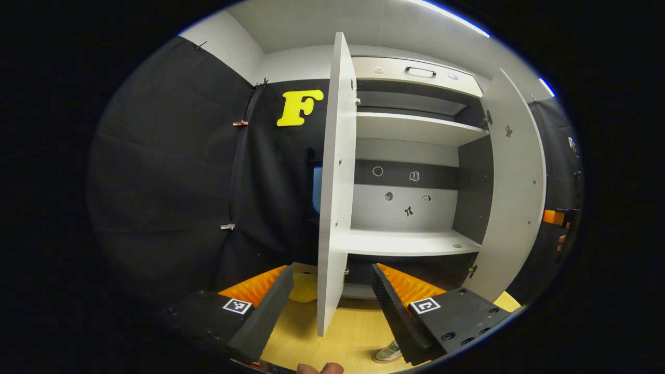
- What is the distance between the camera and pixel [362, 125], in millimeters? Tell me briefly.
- Pixel [362, 125] appears at a camera distance of 549mm.
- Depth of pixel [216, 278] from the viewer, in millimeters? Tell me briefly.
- Pixel [216, 278] is at a depth of 676mm.
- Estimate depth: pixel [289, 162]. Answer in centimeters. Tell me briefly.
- The estimated depth of pixel [289, 162] from the camera is 97.0cm.
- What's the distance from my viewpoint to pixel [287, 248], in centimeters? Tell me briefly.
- Pixel [287, 248] lies at roughly 99.8cm from the camera.
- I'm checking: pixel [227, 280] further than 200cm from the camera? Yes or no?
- No
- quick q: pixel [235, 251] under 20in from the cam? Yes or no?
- No
